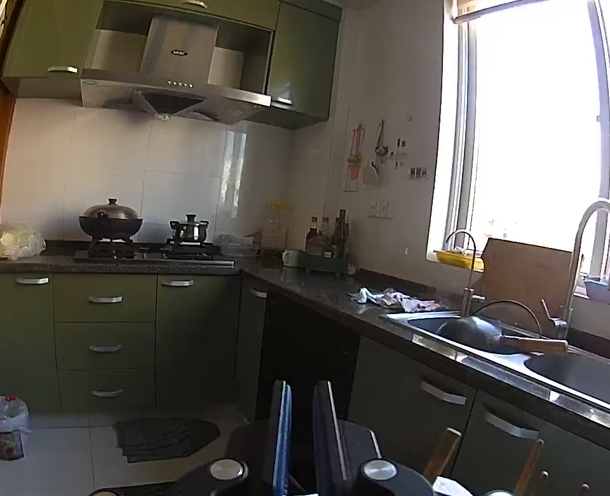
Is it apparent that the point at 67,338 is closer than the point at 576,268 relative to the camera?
No

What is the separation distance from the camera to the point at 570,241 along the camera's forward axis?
1145mm

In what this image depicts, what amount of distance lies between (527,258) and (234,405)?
5.053 ft

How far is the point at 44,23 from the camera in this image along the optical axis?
1336 mm

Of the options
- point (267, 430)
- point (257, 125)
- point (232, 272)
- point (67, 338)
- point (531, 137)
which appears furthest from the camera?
point (257, 125)

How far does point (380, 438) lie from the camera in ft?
3.04

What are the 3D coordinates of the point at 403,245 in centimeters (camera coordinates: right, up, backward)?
(44.1, 1.8, -171.9)

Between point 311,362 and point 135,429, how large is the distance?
1.00m

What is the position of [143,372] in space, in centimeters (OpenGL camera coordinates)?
(-74.8, -55.8, -162.6)

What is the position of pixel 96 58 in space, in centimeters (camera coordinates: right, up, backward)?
(-115.0, 110.9, -180.4)

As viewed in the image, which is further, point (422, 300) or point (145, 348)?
point (145, 348)

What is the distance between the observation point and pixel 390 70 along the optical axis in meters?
1.84

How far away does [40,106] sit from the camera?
1692mm

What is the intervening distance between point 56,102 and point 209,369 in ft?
5.52

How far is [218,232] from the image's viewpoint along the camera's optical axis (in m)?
2.32

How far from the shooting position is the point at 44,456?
47.14 inches

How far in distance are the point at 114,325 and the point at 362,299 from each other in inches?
42.06

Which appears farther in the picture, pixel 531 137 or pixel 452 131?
pixel 452 131

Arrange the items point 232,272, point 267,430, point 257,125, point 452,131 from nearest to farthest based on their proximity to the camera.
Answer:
point 267,430 → point 452,131 → point 232,272 → point 257,125

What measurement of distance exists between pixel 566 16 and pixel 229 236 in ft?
7.01

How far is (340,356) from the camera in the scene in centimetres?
112.2

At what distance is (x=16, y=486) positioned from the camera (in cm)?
96.3

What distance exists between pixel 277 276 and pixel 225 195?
85.0 cm
